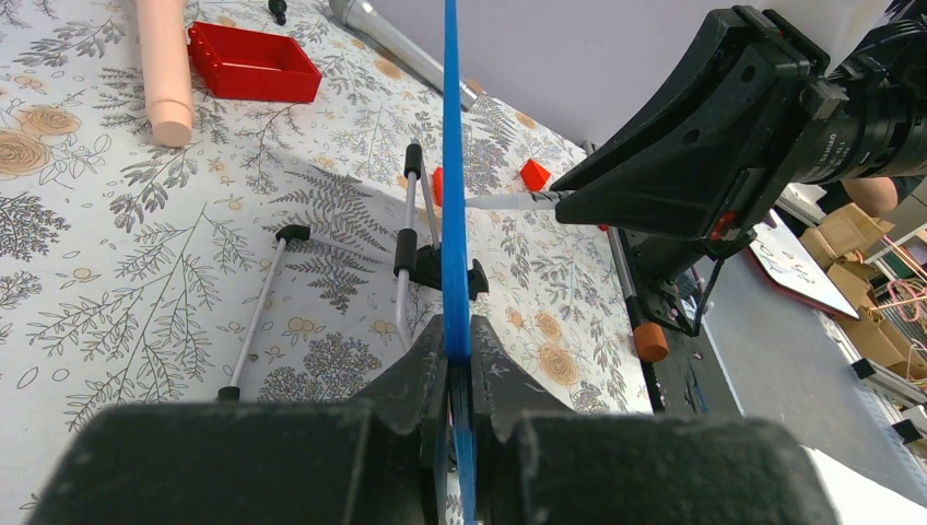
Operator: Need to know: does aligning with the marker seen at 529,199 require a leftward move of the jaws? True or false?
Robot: false
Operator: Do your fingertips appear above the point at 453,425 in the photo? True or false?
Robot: true
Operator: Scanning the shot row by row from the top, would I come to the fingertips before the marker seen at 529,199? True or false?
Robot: false
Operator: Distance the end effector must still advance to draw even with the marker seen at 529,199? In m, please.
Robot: 0.114 m
